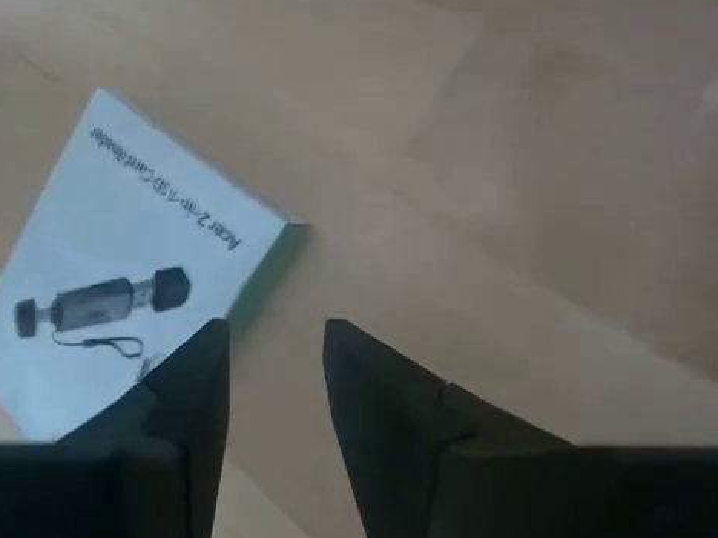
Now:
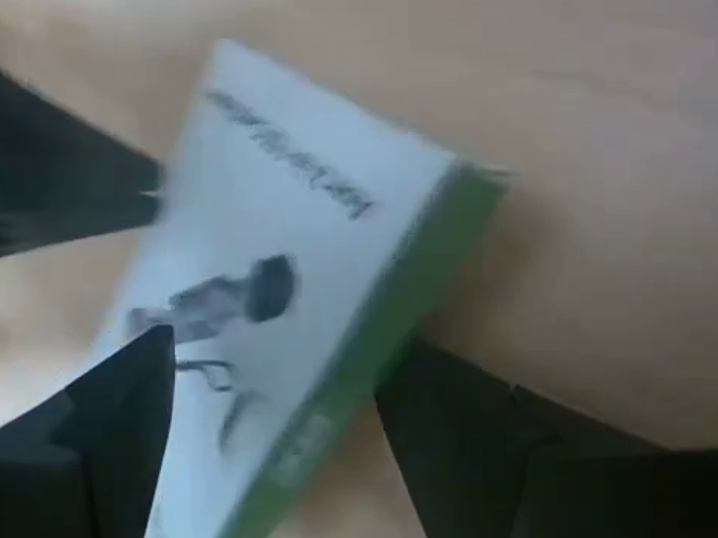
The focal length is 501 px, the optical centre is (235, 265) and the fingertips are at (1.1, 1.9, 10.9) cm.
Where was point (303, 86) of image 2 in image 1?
[180, 152]
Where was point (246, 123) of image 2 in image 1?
[136, 168]
